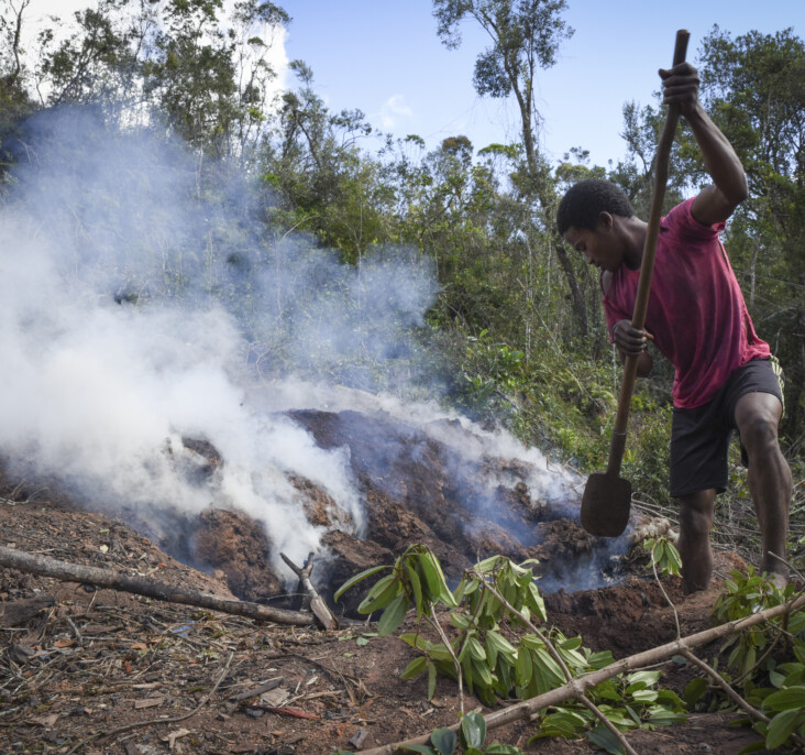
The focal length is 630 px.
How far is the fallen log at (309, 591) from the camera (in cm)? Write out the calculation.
Opposite edges: (284, 554), (327, 630)
Real span: about 37.6 cm
Apparent span = sqrt((327 - 284)^2 + (630 - 554)^2) = 87 px
Distance from the camera = focal length * real span / apparent span = 630 * 37.6 / 87 = 272.3 cm
